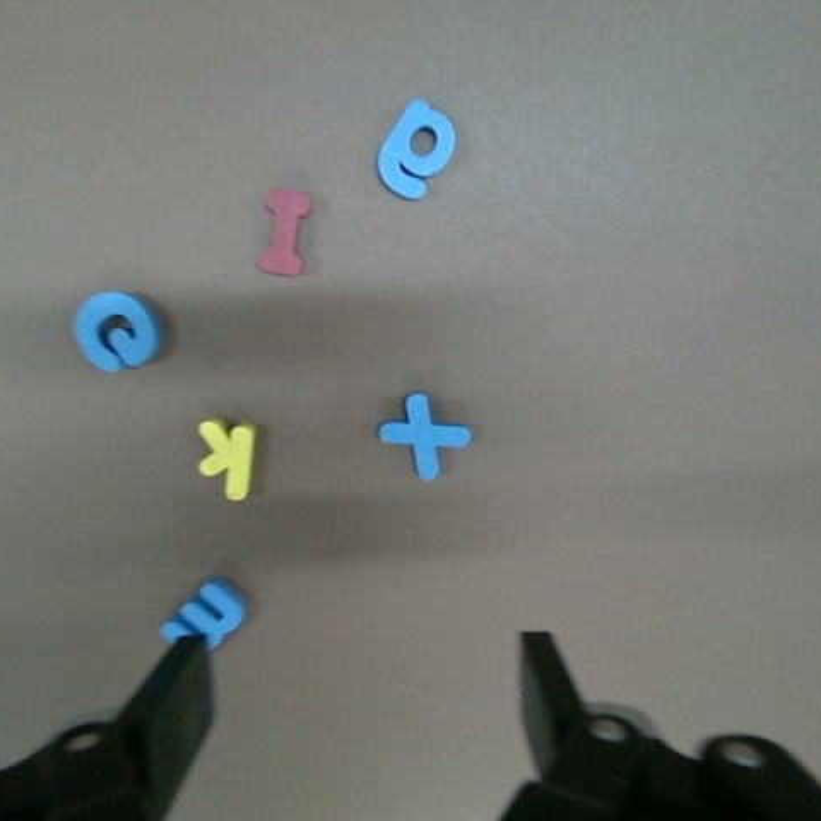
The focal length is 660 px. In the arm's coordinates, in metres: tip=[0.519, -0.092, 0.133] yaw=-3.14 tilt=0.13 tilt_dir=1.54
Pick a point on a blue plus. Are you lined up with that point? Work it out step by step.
Blue plus: at (425, 435)
Spot straight below the gripper: (382, 475)
Error right in the picture ≈ 0.018 m
Error up in the picture ≈ 0.021 m
Picture right, in the arm's axes = (cos(yaw), sin(yaw)) = (cos(-3.14), sin(-3.14)) = (-1.000, -0.002)
Picture up, in the arm's axes = (-sin(yaw), cos(yaw)) = (0.002, -1.000)
Move = error right * picture right + error up * picture up = 0.018 * (-1.000, -0.002) + 0.021 * (0.002, -1.000) = (-0.018, -0.021) m
New position = tip + move = (0.519, -0.092) + (-0.018, -0.021) = (0.501, -0.113) m
Length of the move = sqrt((-0.018)^2 + (-0.021)^2) = 0.028 m
Lined up (within 0.02 m)? 0.028 >= 0.02, so no
